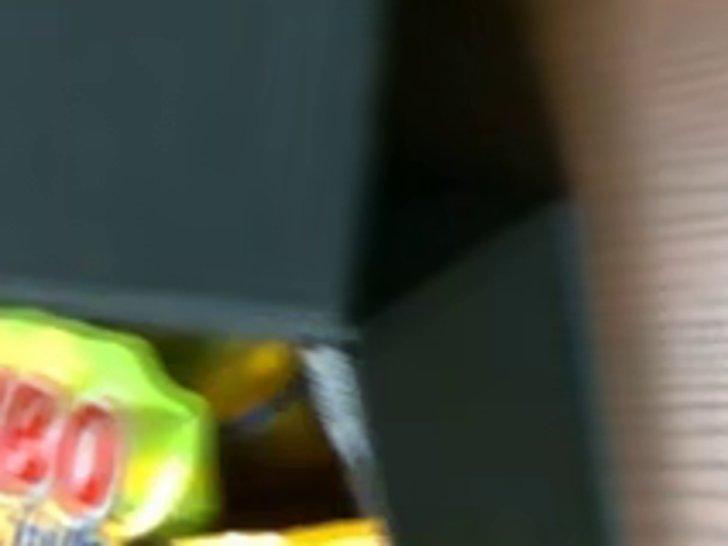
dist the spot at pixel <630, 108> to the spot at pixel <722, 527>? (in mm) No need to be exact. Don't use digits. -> One hundred three millimetres
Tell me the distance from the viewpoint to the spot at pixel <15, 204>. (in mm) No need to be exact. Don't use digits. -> Two hundred twenty-seven millimetres
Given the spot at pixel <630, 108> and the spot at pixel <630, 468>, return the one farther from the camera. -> The spot at pixel <630, 468>
